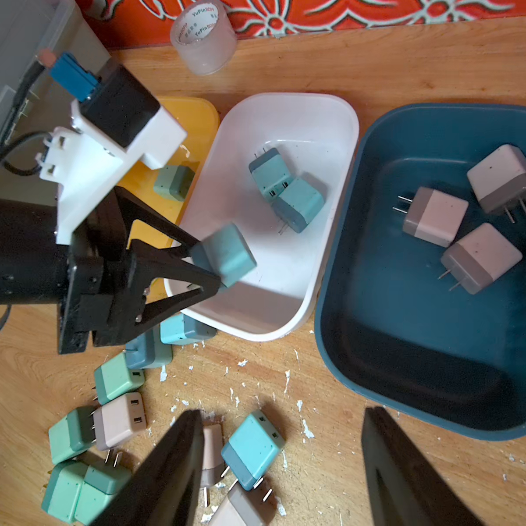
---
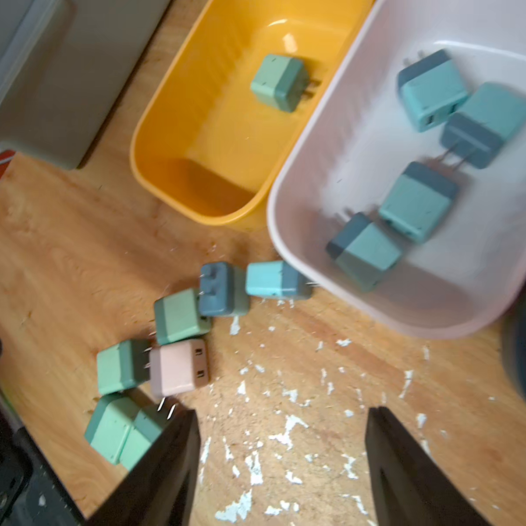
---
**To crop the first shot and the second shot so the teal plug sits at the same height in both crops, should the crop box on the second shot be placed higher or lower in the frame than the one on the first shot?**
Higher.

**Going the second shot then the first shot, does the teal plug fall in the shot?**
Yes.

